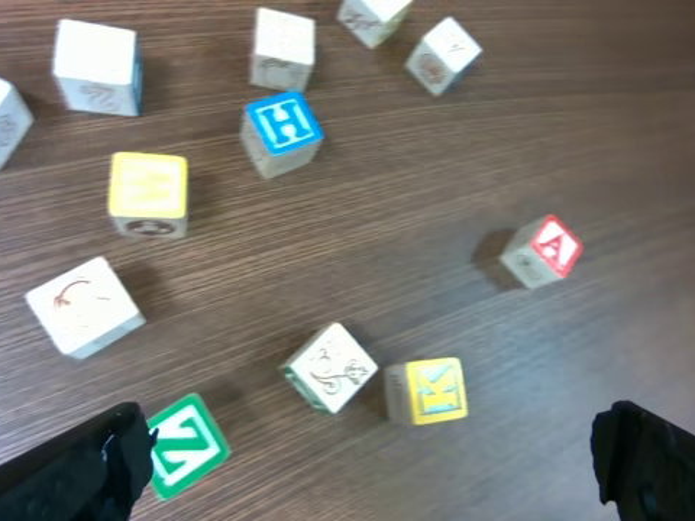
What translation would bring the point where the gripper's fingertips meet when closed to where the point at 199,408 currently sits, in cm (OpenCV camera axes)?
(-6.6, 2.7, 10.3)

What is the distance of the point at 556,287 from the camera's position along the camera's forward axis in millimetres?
306

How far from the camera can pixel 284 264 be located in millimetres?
257

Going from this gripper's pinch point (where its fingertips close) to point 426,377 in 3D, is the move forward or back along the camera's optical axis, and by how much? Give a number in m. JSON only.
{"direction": "forward", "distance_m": 0.134}

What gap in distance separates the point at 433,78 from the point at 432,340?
6.67 inches

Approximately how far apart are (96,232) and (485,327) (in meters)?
0.218

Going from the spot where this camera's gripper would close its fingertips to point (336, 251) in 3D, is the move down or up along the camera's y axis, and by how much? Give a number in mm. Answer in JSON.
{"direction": "up", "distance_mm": 39}

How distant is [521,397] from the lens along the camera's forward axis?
276mm

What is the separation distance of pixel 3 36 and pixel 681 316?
1.501 feet

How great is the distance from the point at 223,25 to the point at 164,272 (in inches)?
6.10

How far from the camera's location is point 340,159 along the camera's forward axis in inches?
11.16

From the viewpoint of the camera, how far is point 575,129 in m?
0.352

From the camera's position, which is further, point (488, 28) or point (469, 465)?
point (488, 28)

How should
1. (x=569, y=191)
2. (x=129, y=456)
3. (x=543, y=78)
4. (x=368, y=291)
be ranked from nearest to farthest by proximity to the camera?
(x=129, y=456) < (x=368, y=291) < (x=569, y=191) < (x=543, y=78)

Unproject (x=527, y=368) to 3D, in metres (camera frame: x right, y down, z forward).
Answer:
(0.111, 0.067, 0.283)

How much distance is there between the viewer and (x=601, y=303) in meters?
0.313

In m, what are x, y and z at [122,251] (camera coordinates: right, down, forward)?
(-0.109, -0.005, 0.235)

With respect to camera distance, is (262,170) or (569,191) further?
(569,191)

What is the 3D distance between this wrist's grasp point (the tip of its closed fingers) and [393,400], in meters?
0.153

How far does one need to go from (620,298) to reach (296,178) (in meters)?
0.239

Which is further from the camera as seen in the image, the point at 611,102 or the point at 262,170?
the point at 611,102

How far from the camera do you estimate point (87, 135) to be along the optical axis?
9.65 inches

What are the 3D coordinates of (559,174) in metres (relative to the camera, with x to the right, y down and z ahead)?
(0.155, -0.063, 0.334)

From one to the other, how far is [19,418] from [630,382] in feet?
1.125

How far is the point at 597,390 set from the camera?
0.963ft

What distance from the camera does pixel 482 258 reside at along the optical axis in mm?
295

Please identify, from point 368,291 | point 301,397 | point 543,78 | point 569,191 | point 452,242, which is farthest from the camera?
point 543,78
